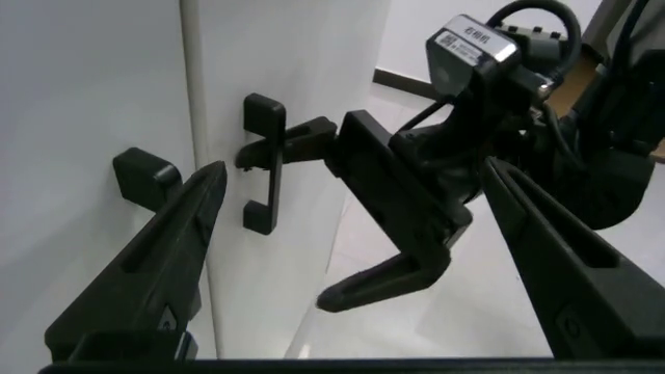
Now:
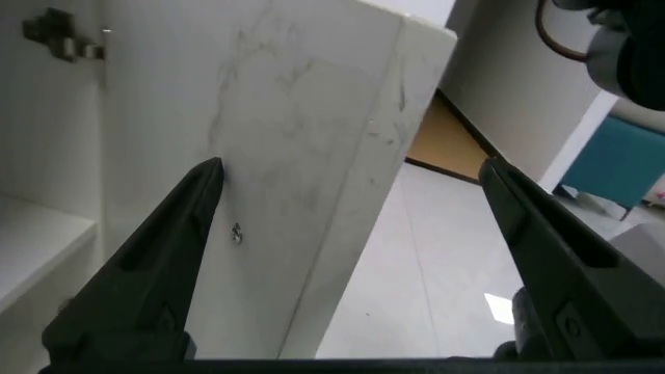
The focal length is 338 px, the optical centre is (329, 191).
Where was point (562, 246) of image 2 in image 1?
on the gripper
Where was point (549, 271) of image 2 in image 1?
on the gripper
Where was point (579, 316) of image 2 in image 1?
on the gripper
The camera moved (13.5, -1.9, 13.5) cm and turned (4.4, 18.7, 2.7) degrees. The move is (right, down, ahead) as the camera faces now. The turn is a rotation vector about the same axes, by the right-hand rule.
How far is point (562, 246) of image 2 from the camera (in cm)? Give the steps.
In image 1: it moves with the camera, so can't triangulate
Estimated depth ≈ 8.1 cm
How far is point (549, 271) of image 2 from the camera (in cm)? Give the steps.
In image 1: it moves with the camera, so can't triangulate
Estimated depth ≈ 8.6 cm
